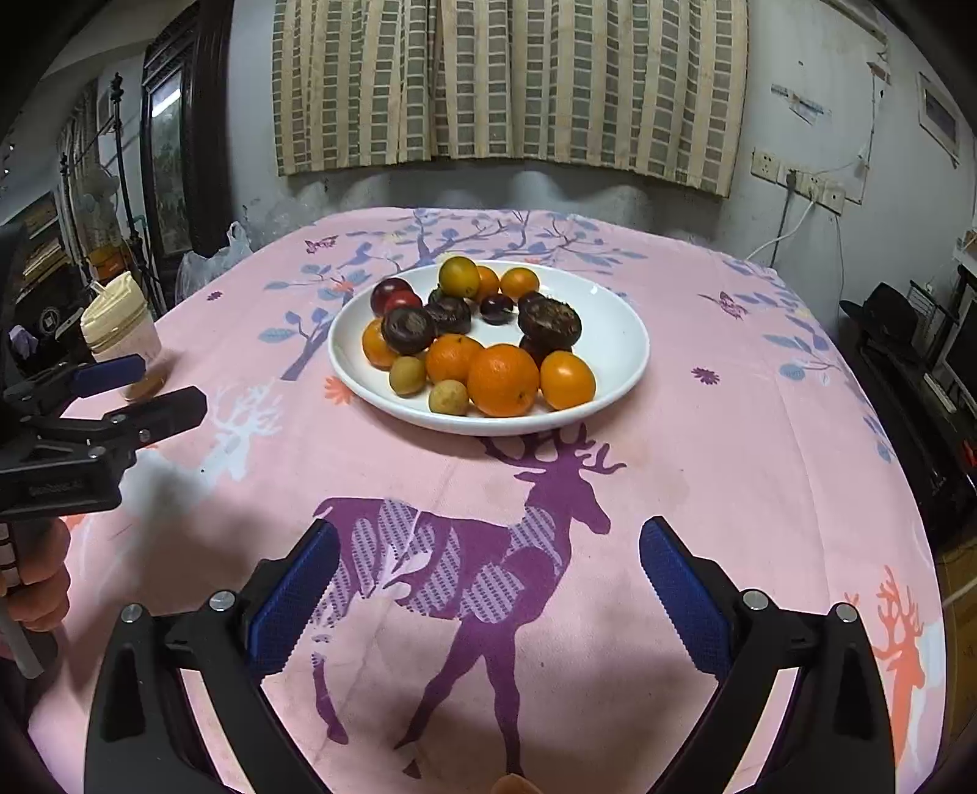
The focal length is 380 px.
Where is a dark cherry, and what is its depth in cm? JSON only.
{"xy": [391, 285], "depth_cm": 31.1}
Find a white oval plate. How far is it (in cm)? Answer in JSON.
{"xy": [615, 346], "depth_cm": 30.3}
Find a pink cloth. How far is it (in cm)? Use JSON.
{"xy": [748, 433], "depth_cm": 23.5}
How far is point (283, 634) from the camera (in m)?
0.066
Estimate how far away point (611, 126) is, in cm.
72.7
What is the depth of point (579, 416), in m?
0.208
